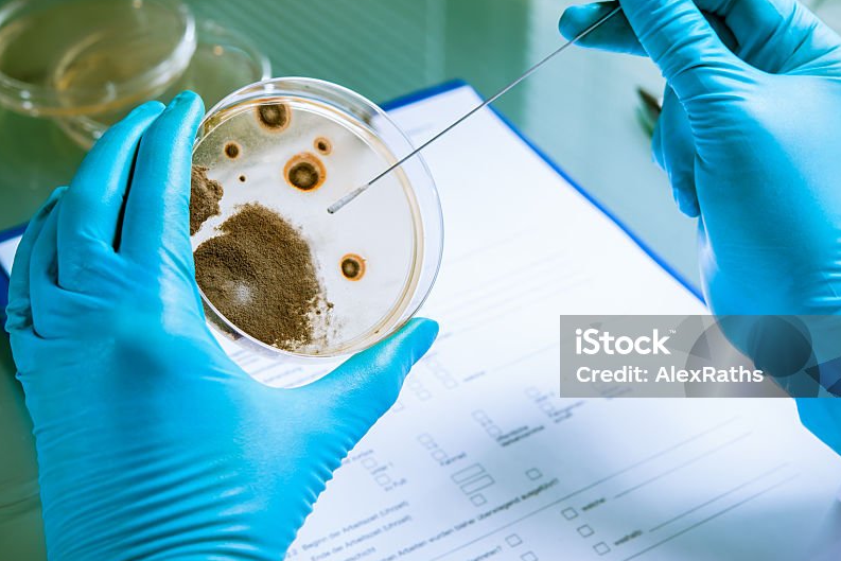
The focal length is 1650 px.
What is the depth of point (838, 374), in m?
0.501
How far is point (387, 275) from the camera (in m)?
0.482
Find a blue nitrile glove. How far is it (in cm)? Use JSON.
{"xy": [764, 155], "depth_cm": 49.7}
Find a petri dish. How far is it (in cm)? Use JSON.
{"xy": [338, 244], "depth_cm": 47.8}
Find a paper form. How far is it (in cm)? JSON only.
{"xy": [549, 452], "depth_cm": 51.4}
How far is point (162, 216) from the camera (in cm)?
45.2
